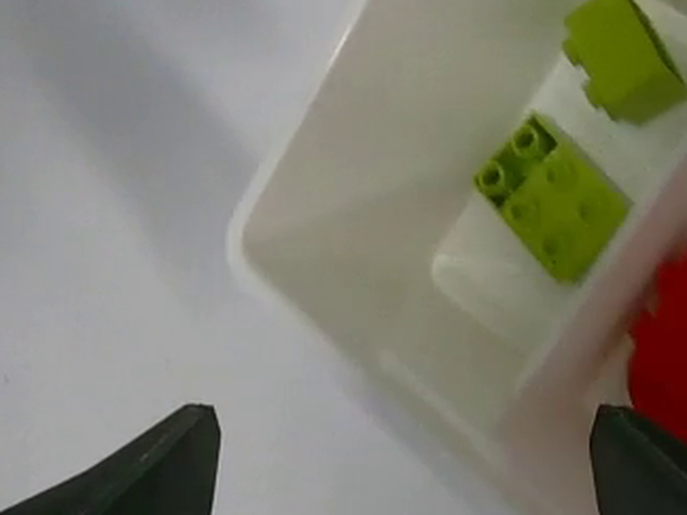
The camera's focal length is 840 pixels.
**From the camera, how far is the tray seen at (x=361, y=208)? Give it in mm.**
266 mm

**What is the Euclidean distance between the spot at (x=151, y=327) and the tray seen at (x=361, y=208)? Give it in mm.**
169 mm

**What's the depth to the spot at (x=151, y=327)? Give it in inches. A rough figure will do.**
16 in

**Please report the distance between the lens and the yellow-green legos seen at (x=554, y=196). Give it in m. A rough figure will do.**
0.26 m

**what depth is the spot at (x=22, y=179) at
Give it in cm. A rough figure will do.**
47 cm

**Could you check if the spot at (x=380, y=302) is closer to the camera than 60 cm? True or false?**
true

